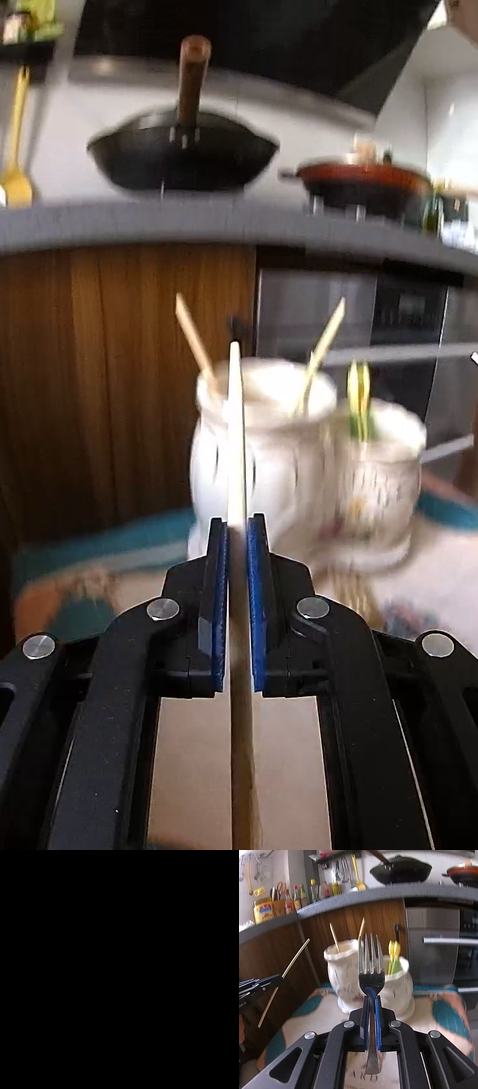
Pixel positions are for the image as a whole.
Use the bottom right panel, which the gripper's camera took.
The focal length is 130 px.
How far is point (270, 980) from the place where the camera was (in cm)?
16.9

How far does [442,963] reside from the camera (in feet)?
1.34

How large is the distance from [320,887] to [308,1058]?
110.2 centimetres

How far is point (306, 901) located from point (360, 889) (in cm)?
43.6

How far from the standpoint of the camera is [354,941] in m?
0.27

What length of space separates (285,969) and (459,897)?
0.71 metres

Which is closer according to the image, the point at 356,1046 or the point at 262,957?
the point at 356,1046

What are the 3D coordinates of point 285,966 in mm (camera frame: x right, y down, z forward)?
(-321, -13, 482)

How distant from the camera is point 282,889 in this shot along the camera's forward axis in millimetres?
704

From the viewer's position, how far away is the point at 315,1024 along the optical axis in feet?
0.91

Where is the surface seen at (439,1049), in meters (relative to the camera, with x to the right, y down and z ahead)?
(0.043, 0.045, 0.047)

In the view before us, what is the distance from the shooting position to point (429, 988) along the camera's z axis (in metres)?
0.30

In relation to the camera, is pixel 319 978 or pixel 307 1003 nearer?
pixel 307 1003

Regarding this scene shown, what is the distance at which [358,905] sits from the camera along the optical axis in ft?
1.37

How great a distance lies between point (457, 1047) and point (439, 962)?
352 mm

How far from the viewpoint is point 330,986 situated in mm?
411

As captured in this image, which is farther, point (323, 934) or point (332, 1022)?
point (323, 934)
